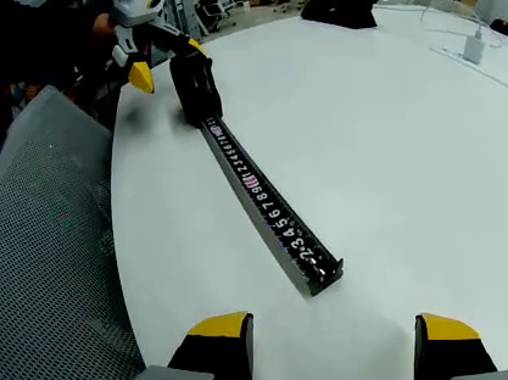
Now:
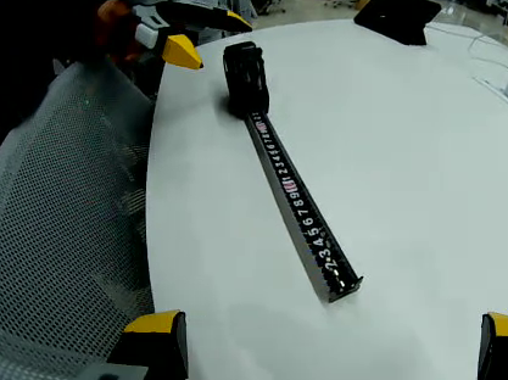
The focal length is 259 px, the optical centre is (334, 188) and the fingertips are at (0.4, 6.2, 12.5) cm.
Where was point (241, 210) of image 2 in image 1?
[205, 215]
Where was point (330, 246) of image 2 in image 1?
[302, 234]
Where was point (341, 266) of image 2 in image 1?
[318, 252]
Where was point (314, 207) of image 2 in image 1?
[279, 197]
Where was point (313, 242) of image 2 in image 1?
[283, 234]
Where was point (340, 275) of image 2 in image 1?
[318, 263]
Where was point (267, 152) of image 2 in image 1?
[224, 153]
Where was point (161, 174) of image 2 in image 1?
[125, 193]
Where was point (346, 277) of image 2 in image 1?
[325, 264]
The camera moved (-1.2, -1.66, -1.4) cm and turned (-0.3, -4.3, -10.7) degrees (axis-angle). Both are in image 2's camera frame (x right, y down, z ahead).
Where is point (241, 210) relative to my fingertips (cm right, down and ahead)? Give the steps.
In image 1: (205, 215)
Lens distortion: noticeable, but triangulation still works here
Without the rotation = (205, 215) rotated by (0.3, 4.3, 10.7) degrees = (226, 191)
Disparity in y = 191 − 210 = -19 px
Pixels from centre = 191 − 188 = 3 px
Depth = (focal length × move down − pixels from centre × move ahead) ÷ disparity = (259 × (-1.66) − 3 × (-1.4)) ÷ (-19) = (-429.94 − (-4.2)) ÷ (-19) = -425.74 ÷ (-19) = 22.4 cm
Right of the camera ≈ -8.4 cm
Down from the camera ≈ 2.0 cm
Offset = (right, down, depth) − fingertips = (-8.4, 2.0, 22.4) − (0.4, 6.2, 12.5) = (-8.8, -4.2, 9.9) cm
Would closing now pinch that exact spot? no
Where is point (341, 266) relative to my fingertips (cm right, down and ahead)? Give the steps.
In image 1: (318, 252)
Lens distortion: too large to triangulate
Depth ≈ 17.5 cm
Right of the camera ≈ 0.5 cm
Down from the camera ≈ 5.5 cm
Offset = (right, down, depth) − fingertips = (0.5, 5.5, 17.5) − (0.4, 6.2, 12.5) = (0.1, -0.7, 5.0) cm
Would closing now pinch that exact spot? no
